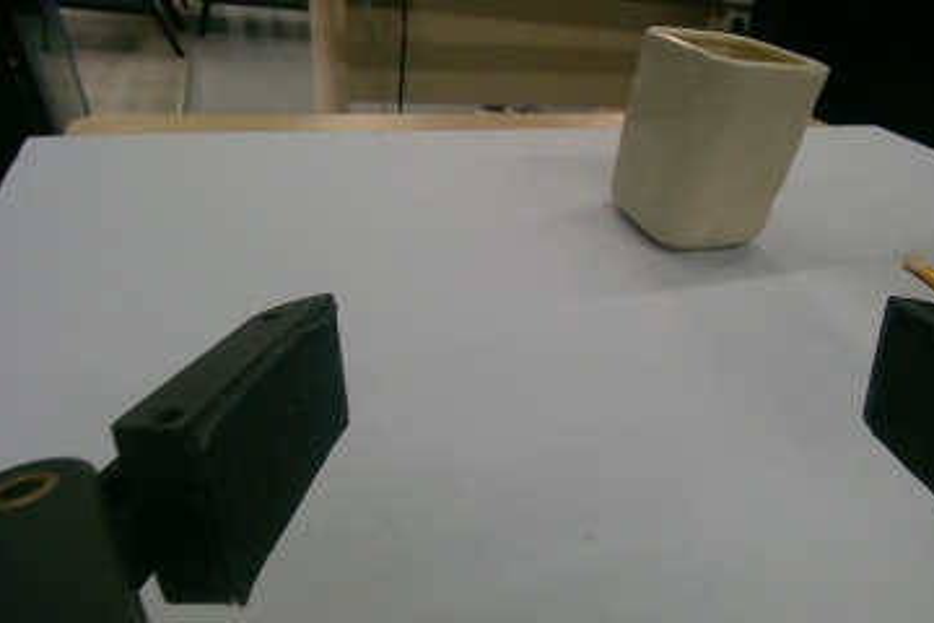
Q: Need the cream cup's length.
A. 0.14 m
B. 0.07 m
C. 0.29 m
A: A
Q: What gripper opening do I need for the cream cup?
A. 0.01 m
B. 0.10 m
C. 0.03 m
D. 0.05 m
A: B
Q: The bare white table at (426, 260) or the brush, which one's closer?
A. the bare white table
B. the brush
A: A
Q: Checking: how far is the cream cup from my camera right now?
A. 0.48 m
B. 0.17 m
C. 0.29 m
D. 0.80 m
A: C
